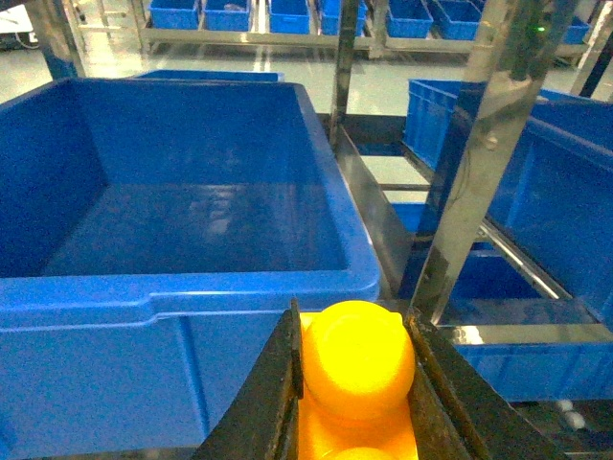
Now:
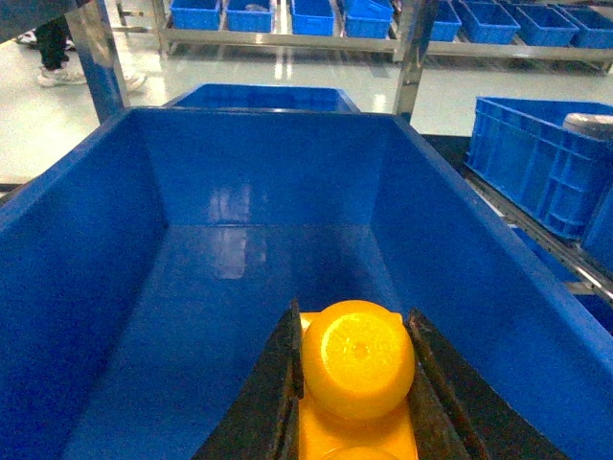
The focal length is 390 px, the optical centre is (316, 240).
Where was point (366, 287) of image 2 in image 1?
[270, 231]
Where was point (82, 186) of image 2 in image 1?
[7, 132]
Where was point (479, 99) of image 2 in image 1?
[411, 81]
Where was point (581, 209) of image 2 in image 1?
hidden
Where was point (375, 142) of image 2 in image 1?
[284, 108]
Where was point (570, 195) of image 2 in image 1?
hidden
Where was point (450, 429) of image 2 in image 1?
on the gripper
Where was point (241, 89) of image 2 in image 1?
[193, 75]
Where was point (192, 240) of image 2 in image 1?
[127, 197]
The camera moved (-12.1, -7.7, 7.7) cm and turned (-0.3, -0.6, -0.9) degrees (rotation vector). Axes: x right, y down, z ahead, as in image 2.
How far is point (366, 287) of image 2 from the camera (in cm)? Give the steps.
In image 1: (270, 231)
Lens distortion: small
With the camera's turn undone = (270, 231) rotated by (0.3, 0.6, 0.9) degrees = (274, 228)
Parallax in x = 274 − 366 = -92 px
Pixels from centre = 274 − 316 = -42 px
Depth = (focal length × move right − pixels from centre × move ahead) ÷ parallax = (390 × (-12.1) − (-42) × 7.7) ÷ (-92) = (-4719 − (-323.4)) ÷ (-92) = -4395.6 ÷ (-92) = 47.8 cm
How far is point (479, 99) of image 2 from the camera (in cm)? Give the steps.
In image 1: (411, 81)
Lens distortion: small
With the camera's turn undone = (411, 81) rotated by (0.3, 0.6, 0.9) degrees = (418, 80)
Parallax in x = 418 − 479 = -61 px
Pixels from centre = 418 − 316 = 102 px
Depth = (focal length × move right − pixels from centre × move ahead) ÷ parallax = (390 × (-12.1) − 102 × 7.7) ÷ (-61) = (-4719 − 785.4) ÷ (-61) = -5504.4 ÷ (-61) = 90.2 cm
